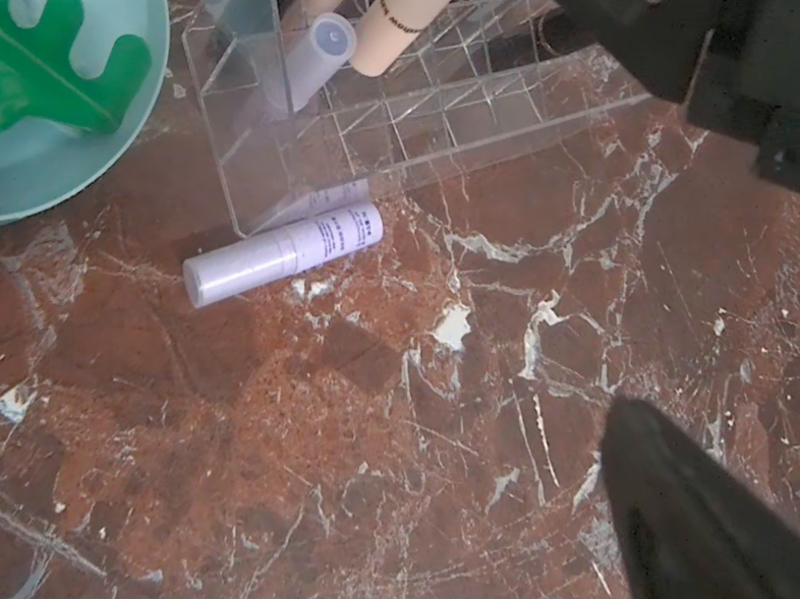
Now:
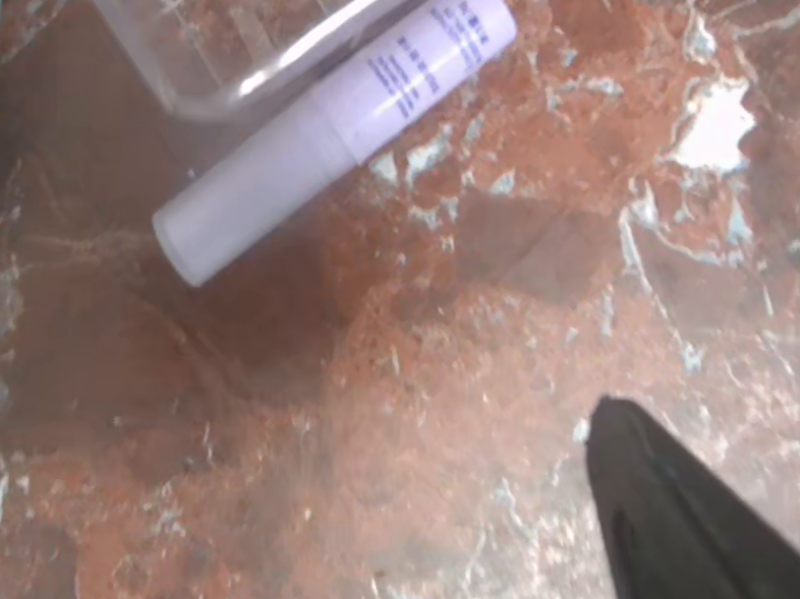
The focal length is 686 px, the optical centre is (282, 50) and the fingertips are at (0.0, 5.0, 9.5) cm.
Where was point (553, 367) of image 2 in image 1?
[356, 427]
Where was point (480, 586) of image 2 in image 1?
[293, 547]
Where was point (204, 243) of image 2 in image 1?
[214, 281]
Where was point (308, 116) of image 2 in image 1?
[282, 238]
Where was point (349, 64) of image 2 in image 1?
[306, 221]
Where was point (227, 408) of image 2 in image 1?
[181, 393]
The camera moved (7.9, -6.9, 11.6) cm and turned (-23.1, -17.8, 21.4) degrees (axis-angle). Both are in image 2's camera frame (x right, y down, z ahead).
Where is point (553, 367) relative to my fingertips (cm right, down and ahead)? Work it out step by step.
Same point in image 1: (356, 427)
Lens distortion: small
Without the rotation = (356, 427) rotated by (23.1, 17.8, -21.4) degrees = (647, 53)
Parallax in y = 53 - 367 = -314 px
Pixels from centre = 53 - 50 = 3 px
Depth = (focal length · move down - pixels from centre · move ahead) / parallax = (686 · (-6.9) - 3 · 11.6) / (-314) = (-4733.4 - 34.8) / (-314) = -4768.2 / (-314) = 15.2 cm
Right of the camera ≈ 6.0 cm
Down from the camera ≈ 6.6 cm
Offset = (right, down, depth) - fingertips = (6.0, 6.6, 15.2) - (0.0, 5.0, 9.5) = (6.0, 1.6, 5.7) cm
Between the fingers? no
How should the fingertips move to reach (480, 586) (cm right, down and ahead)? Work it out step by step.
Same point in image 1: (293, 547)
Lens distortion: small
Without the rotation = (293, 547) rotated by (23.1, 17.8, -21.4) degrees = (611, 163)
Parallax in y = 163 - 586 = -423 px
Pixels from centre = 163 - 50 = 113 px
Depth = (focal length · move down - pixels from centre · move ahead) / parallax = (686 · (-6.9) - 113 · 11.6) / (-423) = (-4733.4 - 1310.8) / (-423) = -6044.2 / (-423) = 14.3 cm
Right of the camera ≈ 4.1 cm
Down from the camera ≈ 10.5 cm
Offset = (right, down, depth) - fingertips = (4.1, 10.5, 14.3) - (0.0, 5.0, 9.5) = (4.1, 5.5, 4.8) cm
Between the fingers? no
